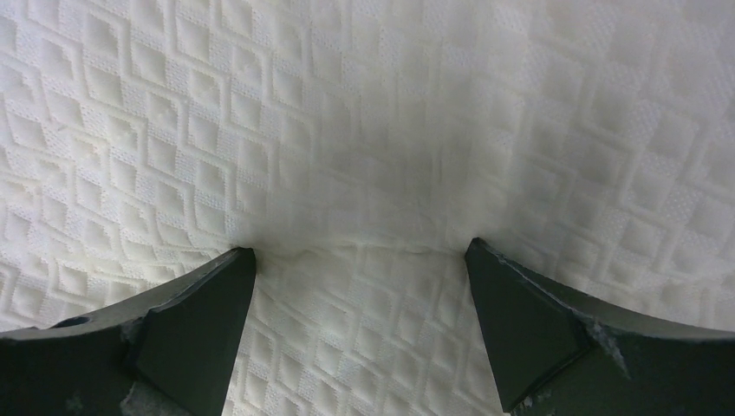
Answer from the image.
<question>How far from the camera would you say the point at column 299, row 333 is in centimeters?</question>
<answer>14.6 cm</answer>
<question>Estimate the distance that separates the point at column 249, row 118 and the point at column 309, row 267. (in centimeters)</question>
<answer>5.9 cm</answer>
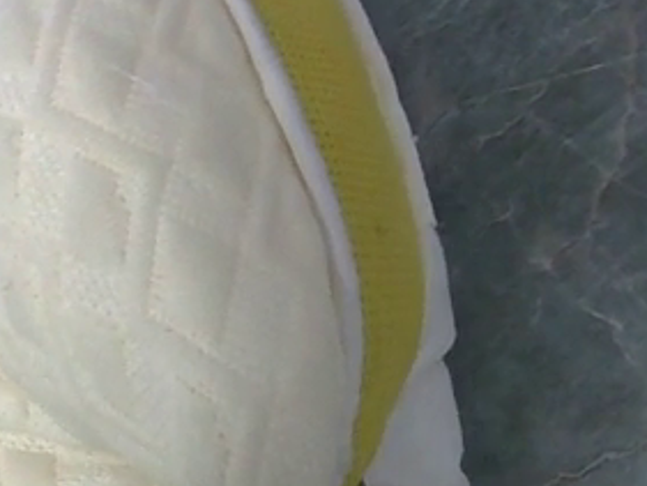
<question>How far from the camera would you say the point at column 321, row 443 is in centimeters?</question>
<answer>11.5 cm</answer>
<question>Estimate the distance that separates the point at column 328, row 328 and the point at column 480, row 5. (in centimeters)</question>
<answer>15.5 cm</answer>
